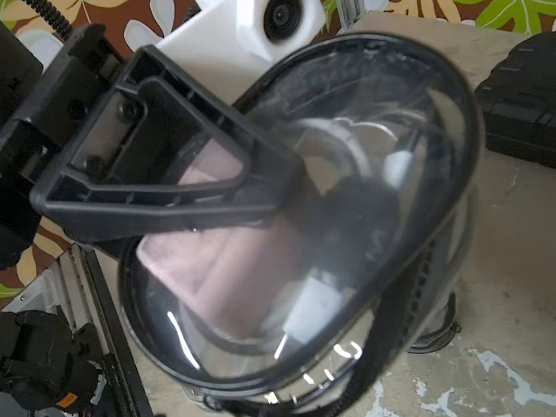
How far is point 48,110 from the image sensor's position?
0.113m

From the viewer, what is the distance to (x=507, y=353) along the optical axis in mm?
370

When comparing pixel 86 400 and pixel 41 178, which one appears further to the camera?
pixel 86 400

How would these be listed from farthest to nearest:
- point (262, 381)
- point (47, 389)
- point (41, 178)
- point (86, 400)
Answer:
point (86, 400) → point (47, 389) → point (41, 178) → point (262, 381)

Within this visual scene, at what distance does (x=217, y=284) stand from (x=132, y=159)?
5.5 cm

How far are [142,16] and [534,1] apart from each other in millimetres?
567

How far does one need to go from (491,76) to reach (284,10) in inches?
15.78

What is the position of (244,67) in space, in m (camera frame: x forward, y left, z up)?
(0.172, 0.017, 0.060)

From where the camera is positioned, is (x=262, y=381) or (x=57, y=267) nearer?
(x=262, y=381)

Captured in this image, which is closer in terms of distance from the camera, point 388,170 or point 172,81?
point 388,170

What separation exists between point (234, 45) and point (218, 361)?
13.0 centimetres

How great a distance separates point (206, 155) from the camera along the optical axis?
0.367 ft

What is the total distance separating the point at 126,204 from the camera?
4.03 inches

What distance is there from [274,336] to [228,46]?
0.127 meters

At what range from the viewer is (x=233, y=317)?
0.088 m

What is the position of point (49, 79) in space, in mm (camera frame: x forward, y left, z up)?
(119, 80, 42)

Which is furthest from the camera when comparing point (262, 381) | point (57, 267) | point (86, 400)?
point (57, 267)

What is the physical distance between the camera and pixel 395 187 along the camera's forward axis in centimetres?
8.8

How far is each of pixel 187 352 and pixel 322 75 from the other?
0.080 m

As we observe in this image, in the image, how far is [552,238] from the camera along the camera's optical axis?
1.383 feet

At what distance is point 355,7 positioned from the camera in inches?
31.95

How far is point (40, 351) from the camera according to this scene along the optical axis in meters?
0.383

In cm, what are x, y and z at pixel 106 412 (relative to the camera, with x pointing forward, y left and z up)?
(43.8, 22.0, -24.5)
